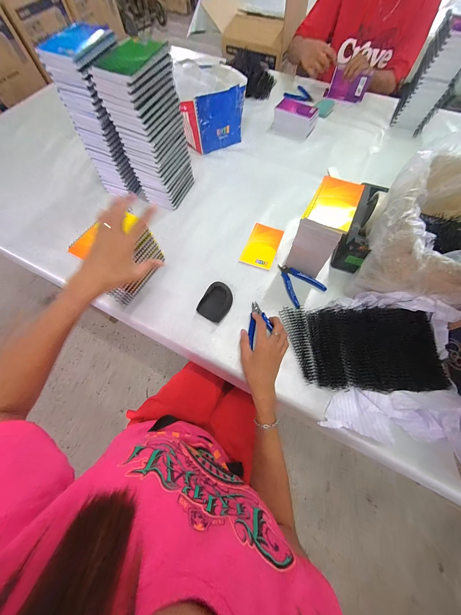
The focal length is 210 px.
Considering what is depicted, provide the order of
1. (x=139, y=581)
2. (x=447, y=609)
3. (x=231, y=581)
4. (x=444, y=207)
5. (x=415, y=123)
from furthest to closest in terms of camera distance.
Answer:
(x=447, y=609) → (x=415, y=123) → (x=444, y=207) → (x=231, y=581) → (x=139, y=581)

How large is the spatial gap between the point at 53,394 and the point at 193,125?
1321 millimetres

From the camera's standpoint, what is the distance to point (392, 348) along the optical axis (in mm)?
414

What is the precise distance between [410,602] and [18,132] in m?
2.14

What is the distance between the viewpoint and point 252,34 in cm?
93.3

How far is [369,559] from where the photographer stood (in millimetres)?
855

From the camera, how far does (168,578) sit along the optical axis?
0.15 meters

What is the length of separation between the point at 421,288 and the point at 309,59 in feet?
2.86

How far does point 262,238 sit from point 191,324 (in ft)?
0.95

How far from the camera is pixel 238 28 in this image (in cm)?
91.9

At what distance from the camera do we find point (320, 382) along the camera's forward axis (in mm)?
409

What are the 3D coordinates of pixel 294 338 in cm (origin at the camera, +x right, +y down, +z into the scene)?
(13.5, 6.6, 45.1)

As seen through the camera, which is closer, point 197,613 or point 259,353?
point 197,613

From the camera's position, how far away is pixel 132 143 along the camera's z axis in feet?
1.52

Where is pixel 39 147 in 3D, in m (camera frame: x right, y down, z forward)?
(-0.618, -0.517, 0.693)

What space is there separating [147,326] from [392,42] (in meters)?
1.26

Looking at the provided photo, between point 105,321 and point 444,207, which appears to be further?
point 105,321

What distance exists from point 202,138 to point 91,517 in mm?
818

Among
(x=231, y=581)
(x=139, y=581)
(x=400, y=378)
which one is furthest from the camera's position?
(x=400, y=378)

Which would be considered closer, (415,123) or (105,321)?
(415,123)

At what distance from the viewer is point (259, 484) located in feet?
1.15

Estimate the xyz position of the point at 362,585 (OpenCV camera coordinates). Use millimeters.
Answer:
(508, 1072, 827)

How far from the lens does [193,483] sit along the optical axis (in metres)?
0.26
